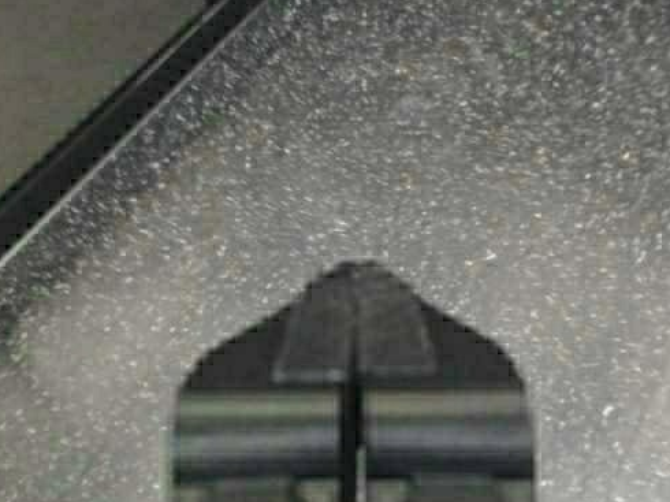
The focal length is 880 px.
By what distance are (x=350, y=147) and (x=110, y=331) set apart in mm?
371

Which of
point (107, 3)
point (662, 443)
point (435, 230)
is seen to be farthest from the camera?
point (107, 3)

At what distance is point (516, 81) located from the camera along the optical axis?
1.155 metres

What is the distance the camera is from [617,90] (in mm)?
1124

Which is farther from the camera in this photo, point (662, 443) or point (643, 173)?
point (643, 173)

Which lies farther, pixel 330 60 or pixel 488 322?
pixel 330 60

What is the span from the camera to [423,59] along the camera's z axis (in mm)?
1203

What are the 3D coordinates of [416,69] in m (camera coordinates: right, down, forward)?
(0.111, -0.249, 1.194)

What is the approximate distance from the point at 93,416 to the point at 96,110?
1.430 ft

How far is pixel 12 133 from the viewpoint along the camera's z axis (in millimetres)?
1194

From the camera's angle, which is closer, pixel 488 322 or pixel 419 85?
pixel 488 322

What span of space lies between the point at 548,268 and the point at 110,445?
500 mm

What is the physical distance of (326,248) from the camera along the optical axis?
1.024 m

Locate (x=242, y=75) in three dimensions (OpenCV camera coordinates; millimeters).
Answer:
(-128, -243, 1226)

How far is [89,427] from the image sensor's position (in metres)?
0.920

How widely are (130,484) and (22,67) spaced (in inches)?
23.36

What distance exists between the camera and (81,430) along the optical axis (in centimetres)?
91.9

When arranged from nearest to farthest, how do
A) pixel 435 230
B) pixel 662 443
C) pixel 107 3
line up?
pixel 662 443 → pixel 435 230 → pixel 107 3

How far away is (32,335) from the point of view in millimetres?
999

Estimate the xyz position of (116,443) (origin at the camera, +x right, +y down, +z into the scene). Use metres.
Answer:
(-0.219, 0.195, 0.904)

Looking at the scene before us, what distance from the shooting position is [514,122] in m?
1.110

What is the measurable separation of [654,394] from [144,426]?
51.6 cm

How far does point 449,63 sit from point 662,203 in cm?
35.7
